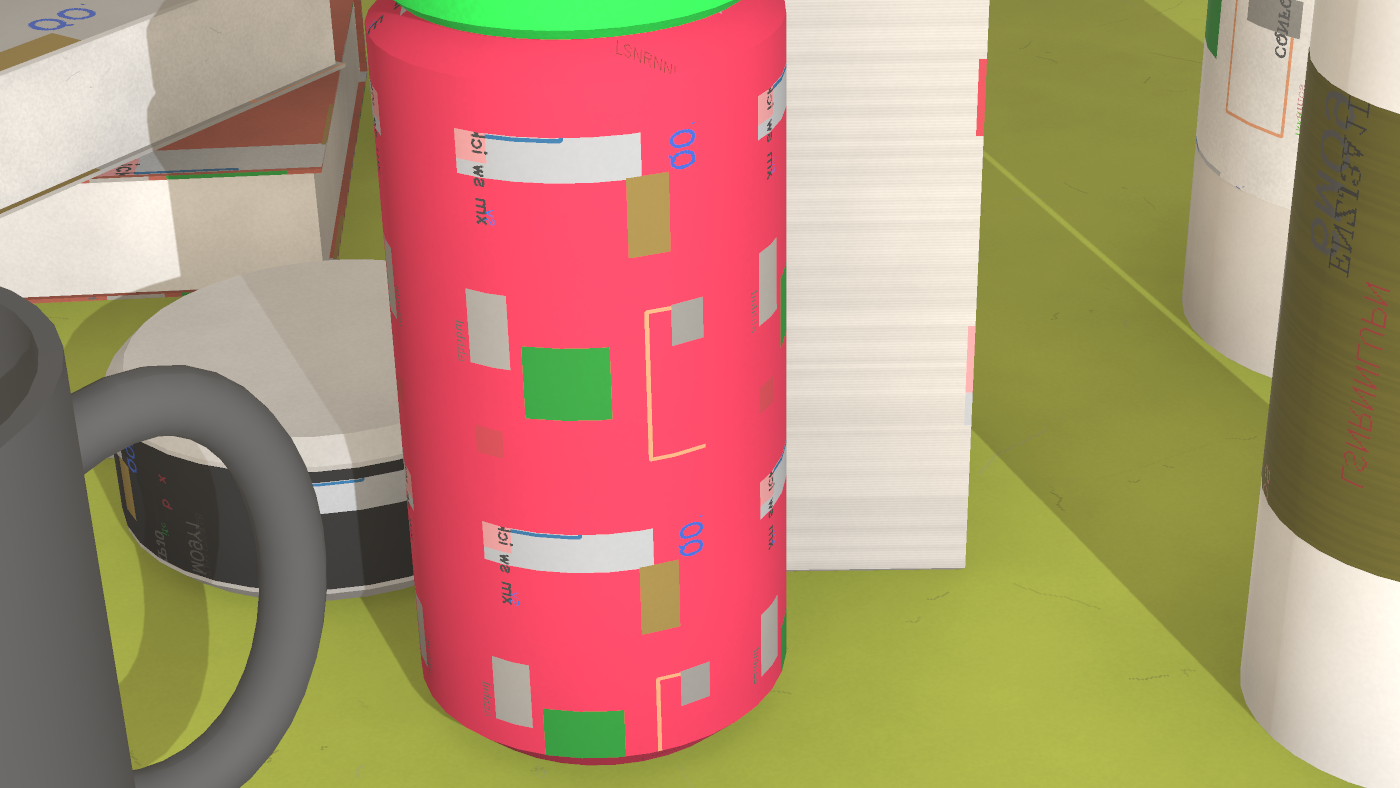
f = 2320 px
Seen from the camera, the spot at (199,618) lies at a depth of four hundred twenty-nine millimetres.
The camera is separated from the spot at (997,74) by six hundred seventy-seven millimetres.
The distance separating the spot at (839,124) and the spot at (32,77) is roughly two hundred twelve millimetres.
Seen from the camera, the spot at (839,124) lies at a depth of three hundred ninety-six millimetres.
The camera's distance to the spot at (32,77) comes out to five hundred seventeen millimetres.
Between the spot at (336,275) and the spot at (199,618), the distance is eighty-four millimetres.
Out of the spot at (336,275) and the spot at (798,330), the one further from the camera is the spot at (336,275).
